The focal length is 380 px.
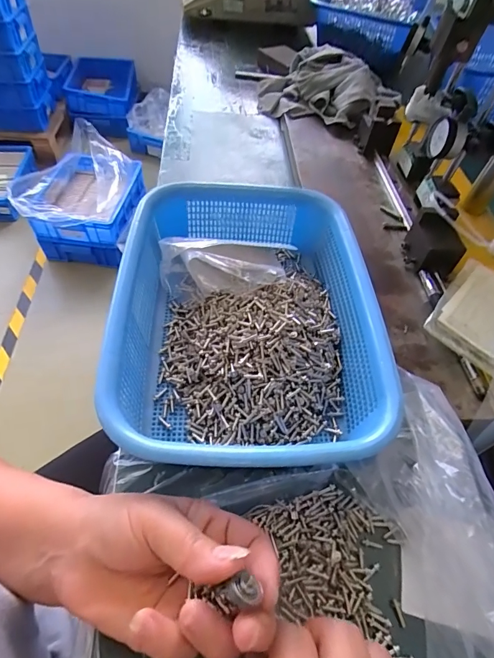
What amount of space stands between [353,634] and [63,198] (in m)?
1.583

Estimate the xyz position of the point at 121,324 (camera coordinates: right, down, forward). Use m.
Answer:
(-0.095, -0.003, 0.290)

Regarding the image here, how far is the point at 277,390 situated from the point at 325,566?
0.124m

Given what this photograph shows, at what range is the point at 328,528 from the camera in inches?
10.66

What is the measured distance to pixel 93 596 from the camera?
0.211m

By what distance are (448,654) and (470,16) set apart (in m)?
0.469

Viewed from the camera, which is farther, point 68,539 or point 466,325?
point 466,325

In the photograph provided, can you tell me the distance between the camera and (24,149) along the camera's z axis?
68.48 inches

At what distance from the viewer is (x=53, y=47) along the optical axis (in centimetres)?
200.5

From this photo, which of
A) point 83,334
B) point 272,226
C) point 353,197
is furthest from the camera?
point 83,334

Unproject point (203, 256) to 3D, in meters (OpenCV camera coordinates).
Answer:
(-0.037, -0.062, 0.328)

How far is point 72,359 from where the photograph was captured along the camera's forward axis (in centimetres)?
122.5

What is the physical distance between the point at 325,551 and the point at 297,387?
116 mm

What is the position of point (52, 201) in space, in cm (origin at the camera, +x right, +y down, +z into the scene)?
(-73.5, -48.3, 144.7)

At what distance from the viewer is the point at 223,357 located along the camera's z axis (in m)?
0.317

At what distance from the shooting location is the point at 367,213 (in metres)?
0.489

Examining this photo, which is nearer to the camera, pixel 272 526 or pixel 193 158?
pixel 272 526

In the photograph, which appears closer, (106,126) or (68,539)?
(68,539)

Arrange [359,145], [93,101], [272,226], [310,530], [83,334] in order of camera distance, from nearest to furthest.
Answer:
1. [310,530]
2. [272,226]
3. [359,145]
4. [83,334]
5. [93,101]

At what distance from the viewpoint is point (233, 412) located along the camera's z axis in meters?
0.306

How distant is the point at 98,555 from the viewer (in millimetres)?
214

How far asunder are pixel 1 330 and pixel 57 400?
1.134ft

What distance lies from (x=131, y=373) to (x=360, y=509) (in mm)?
198
